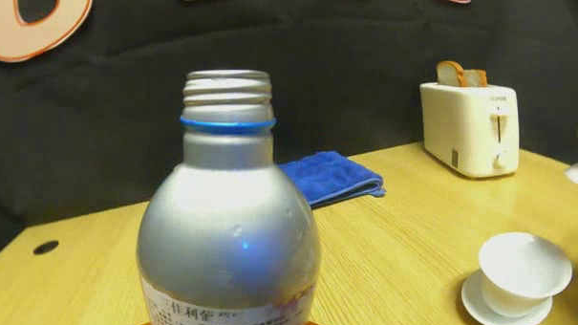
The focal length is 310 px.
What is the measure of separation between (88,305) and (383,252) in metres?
0.335

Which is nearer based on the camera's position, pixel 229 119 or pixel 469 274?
pixel 229 119

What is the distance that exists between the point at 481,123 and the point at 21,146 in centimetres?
85.1

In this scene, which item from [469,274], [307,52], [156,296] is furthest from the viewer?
[307,52]

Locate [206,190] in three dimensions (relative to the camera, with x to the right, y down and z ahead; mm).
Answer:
(-22, 9, 80)

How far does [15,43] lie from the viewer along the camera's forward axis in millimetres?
363

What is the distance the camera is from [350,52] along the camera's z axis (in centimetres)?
57.1

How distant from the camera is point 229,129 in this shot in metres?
0.081

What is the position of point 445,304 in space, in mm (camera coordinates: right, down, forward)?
(145, 131, 215)

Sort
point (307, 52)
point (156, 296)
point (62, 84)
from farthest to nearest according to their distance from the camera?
1. point (307, 52)
2. point (62, 84)
3. point (156, 296)

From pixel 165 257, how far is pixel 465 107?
543 mm

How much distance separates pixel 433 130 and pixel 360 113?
6.52 inches

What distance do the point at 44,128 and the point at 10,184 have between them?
0.170 meters

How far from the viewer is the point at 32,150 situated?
43.5cm

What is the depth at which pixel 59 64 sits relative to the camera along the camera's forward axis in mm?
410

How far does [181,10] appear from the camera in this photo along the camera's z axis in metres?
0.456

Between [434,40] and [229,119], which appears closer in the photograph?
[229,119]

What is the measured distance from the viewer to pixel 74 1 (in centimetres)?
38.2

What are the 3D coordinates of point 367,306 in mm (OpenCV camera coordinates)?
(74, 137, 233)

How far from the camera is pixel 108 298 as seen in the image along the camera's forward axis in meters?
0.258

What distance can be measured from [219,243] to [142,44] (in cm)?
51.5

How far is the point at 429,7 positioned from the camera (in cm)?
55.7

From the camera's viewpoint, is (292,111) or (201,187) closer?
(201,187)
